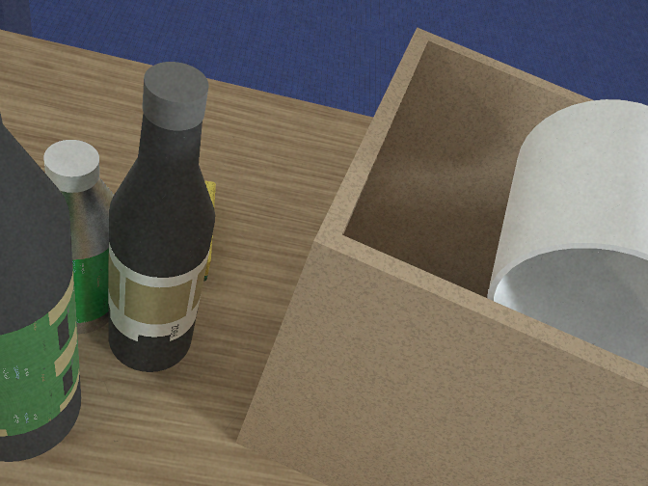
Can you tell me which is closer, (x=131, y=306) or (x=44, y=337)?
(x=44, y=337)

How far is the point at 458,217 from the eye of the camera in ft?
1.61

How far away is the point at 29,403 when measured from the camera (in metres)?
0.34

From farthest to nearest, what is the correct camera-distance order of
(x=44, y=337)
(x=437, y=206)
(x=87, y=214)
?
(x=437, y=206) > (x=87, y=214) > (x=44, y=337)

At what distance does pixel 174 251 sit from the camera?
0.35 m

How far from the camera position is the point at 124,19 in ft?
6.82

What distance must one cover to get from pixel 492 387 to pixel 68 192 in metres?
0.25

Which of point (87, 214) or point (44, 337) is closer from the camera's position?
point (44, 337)

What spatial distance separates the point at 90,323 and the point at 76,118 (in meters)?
0.23

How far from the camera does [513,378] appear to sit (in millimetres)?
295

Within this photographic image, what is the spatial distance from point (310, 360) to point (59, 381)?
0.14m

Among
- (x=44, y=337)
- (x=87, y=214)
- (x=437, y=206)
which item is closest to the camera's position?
(x=44, y=337)

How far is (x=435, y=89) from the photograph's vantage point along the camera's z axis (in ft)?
1.39

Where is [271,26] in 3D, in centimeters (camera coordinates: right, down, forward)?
(-18.5, -75.9, 226.5)

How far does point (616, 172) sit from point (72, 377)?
0.31m

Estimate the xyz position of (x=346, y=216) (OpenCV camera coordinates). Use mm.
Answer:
(10, -12, 289)

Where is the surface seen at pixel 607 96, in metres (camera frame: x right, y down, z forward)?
(1.086, -0.561, 2.534)

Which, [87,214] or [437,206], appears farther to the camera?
[437,206]

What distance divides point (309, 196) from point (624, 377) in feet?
1.23

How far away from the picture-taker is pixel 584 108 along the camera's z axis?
340 millimetres

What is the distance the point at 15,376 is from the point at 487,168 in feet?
1.06

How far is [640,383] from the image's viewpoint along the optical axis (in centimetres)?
27.2

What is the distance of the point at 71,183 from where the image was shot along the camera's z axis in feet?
1.18
